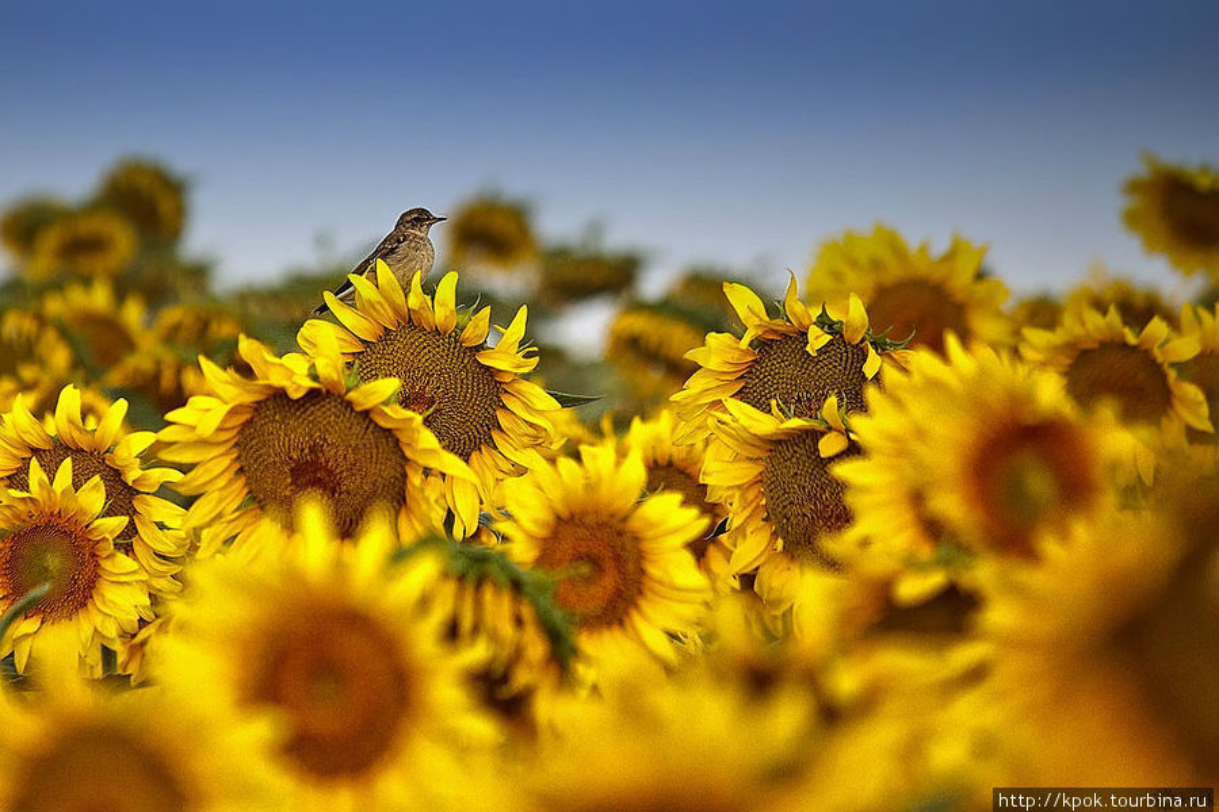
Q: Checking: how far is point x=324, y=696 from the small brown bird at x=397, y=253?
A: 0.479 meters
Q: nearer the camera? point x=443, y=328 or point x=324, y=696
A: point x=324, y=696
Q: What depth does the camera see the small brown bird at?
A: 1.225 meters
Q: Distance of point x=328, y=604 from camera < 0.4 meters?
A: no
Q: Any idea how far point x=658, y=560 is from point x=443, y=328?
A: 0.232 meters
